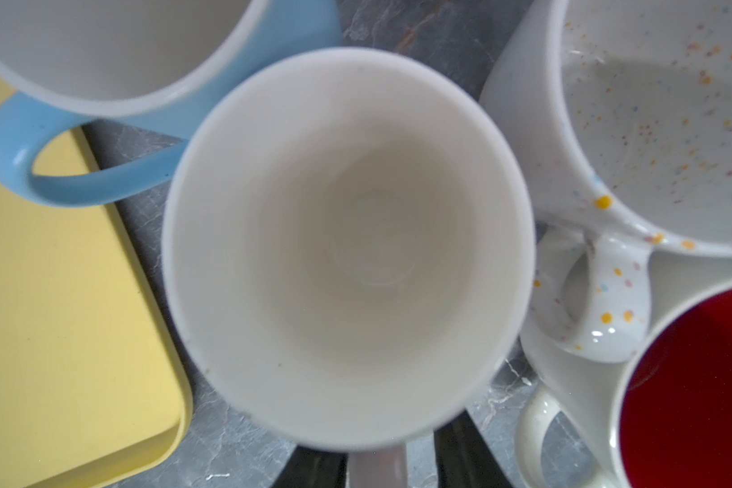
A rope from the camera is just long enough to reach the handle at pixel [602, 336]. Would it reach the white mug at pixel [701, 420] too? -> no
Seen from the wrist camera, if a straight sideways move brings the gripper against the white mug, which side of the white mug, right or left, gets touched? -> left
If the handle and the white mug were towed in a line straight toward the camera, would the handle be in front? -> yes
A caption banner slides in from one edge of the photo. From which edge, top or bottom, must it come to cover the handle before the white mug? -> top
